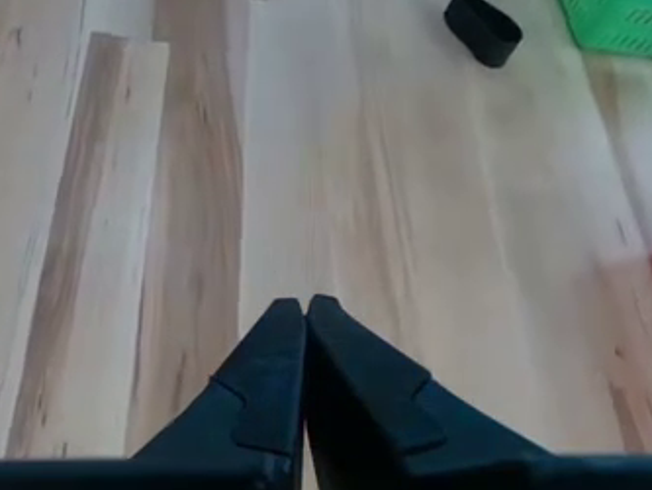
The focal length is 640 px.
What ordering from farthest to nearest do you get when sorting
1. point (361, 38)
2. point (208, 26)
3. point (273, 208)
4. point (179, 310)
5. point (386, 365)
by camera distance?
point (361, 38) → point (208, 26) → point (273, 208) → point (179, 310) → point (386, 365)

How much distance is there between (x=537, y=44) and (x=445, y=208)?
0.160 m

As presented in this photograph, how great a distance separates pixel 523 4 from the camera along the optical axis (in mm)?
444

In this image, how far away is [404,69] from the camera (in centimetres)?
38.5

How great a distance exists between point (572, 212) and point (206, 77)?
214 mm

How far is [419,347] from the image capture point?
301mm

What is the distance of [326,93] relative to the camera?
1.179 feet

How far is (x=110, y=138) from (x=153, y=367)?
119mm

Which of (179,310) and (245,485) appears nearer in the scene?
(245,485)

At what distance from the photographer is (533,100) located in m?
0.400

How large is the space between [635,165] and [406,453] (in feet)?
1.263

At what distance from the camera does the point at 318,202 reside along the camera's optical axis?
323 millimetres

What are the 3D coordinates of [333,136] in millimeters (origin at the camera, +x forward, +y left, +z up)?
(346, -3, 59)

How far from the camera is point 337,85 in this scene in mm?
364

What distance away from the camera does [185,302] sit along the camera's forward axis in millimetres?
279

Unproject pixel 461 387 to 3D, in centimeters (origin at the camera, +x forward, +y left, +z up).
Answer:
(29.8, -5.9, -6.4)

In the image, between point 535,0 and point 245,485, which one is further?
point 535,0

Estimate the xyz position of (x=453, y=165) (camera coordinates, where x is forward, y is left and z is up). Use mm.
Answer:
(359, -69, 44)

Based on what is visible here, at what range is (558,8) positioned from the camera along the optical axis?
17.79 inches

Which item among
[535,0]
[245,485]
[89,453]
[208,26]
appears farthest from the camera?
[535,0]

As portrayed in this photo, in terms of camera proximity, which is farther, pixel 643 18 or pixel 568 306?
pixel 643 18

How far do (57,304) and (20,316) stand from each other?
0.052 ft

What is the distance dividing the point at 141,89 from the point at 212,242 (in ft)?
0.318
